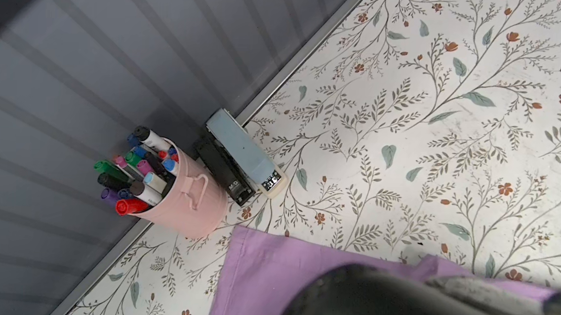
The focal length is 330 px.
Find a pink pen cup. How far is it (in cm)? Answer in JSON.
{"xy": [191, 209], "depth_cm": 40.3}
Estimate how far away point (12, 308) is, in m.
0.470
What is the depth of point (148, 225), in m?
0.513
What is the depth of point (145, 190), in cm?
35.1
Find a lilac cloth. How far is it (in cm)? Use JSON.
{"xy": [272, 264], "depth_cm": 40.9}
